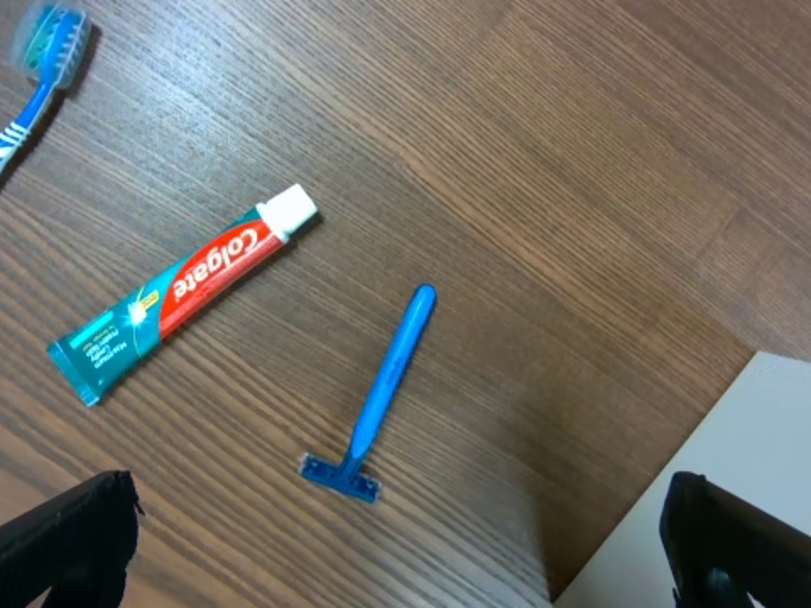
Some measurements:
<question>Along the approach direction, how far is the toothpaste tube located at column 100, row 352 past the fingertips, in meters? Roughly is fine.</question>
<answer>Around 0.15 meters</answer>
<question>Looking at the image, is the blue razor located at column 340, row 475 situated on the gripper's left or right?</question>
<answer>Left</answer>
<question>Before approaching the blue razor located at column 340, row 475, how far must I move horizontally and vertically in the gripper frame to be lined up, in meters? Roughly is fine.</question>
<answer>0.03 meters left, 0.12 meters down</answer>
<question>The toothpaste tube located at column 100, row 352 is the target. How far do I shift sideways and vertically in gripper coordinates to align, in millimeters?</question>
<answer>140 millimeters left, 59 millimeters down</answer>
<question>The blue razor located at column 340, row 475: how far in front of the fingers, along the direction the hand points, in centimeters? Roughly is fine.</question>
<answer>Around 13 centimeters</answer>
